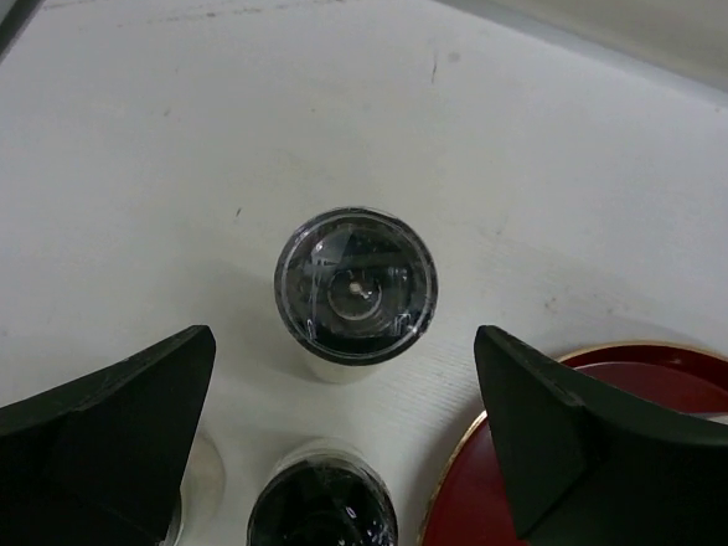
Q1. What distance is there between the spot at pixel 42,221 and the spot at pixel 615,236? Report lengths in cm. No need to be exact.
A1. Best guess: 39 cm.

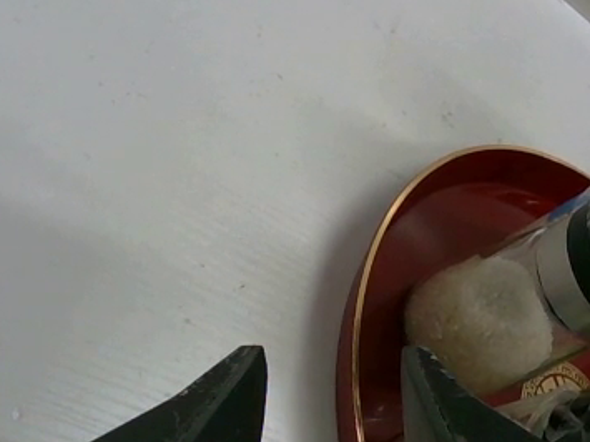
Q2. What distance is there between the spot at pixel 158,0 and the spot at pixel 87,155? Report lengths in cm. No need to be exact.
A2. Best guess: 9 cm.

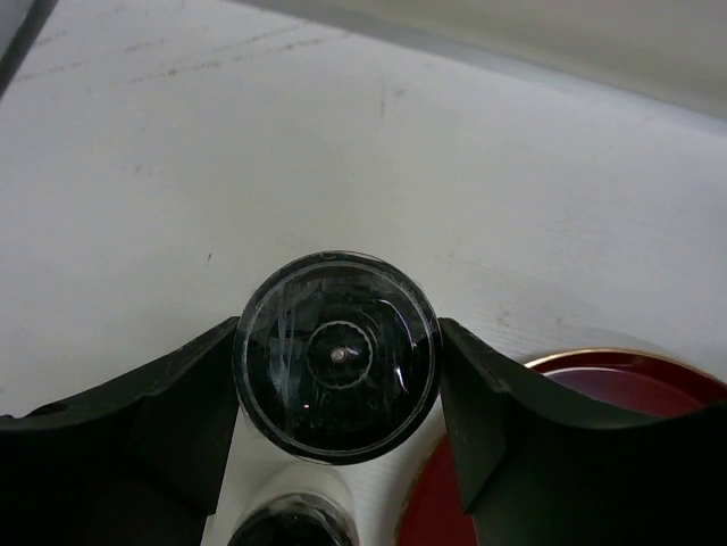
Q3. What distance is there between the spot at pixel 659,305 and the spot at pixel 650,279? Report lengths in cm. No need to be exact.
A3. Best guess: 2 cm.

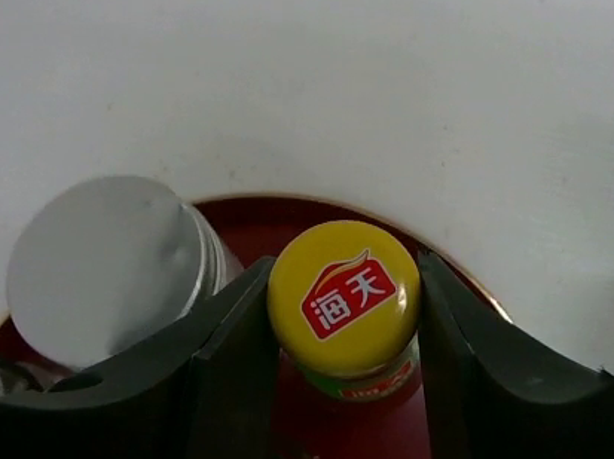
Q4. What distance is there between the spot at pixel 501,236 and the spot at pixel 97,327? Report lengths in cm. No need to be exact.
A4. Best guess: 23 cm.

